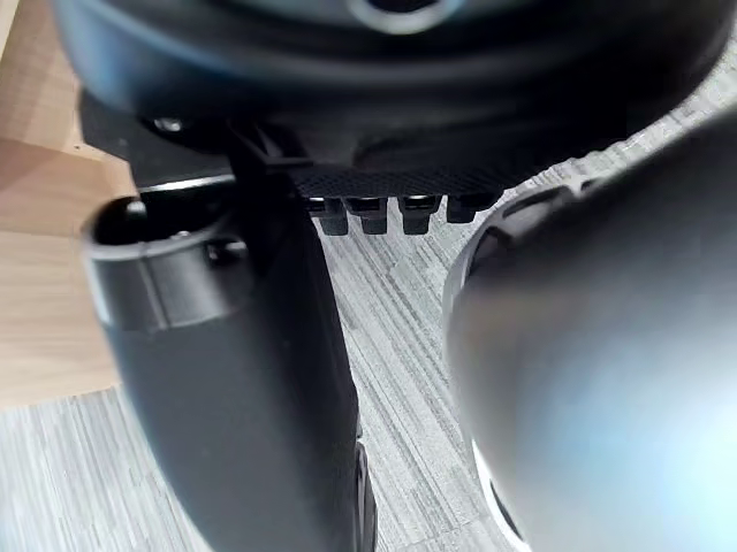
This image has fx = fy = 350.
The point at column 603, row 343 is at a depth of 7cm.
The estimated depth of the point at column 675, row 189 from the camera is 7cm.
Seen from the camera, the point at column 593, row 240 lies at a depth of 8cm.
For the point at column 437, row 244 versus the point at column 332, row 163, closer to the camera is the point at column 332, row 163.
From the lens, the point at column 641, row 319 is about 6cm away.
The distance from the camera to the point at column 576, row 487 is 8cm.
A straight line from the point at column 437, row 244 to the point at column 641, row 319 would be 60cm long.
